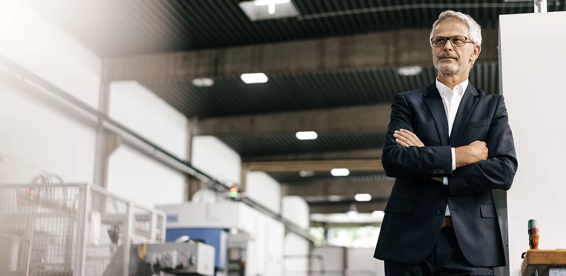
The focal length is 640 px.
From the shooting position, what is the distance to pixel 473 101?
2.34m

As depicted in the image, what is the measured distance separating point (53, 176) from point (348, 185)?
1182 cm

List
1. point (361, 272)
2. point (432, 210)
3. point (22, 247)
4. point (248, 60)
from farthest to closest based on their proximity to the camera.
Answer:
1. point (361, 272)
2. point (248, 60)
3. point (22, 247)
4. point (432, 210)

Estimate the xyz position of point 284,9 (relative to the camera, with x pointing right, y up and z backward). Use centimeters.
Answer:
(2, 160, -800)

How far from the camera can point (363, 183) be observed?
18594 mm

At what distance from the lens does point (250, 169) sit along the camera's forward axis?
15992 mm

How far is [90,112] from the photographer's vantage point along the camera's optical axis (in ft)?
29.4

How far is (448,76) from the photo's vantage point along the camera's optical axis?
2.36 m

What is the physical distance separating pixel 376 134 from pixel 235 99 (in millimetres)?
3645

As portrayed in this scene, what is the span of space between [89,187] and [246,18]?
394cm

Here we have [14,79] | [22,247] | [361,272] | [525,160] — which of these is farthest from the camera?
[361,272]

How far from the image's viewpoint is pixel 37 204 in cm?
502

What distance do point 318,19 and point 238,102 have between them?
3.97 metres

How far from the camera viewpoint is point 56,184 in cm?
506

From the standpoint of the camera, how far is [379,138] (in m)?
14.4

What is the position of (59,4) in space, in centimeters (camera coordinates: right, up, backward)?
(-276, 165, -796)

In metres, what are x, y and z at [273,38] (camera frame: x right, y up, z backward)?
(-0.14, 1.41, -9.15)

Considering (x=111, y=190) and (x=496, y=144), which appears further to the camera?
(x=111, y=190)

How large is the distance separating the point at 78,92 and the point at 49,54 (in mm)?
860

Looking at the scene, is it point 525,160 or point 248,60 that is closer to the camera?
point 525,160

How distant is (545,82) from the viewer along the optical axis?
2.62 metres

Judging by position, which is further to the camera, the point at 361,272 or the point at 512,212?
the point at 361,272

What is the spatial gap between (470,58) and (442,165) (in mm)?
487
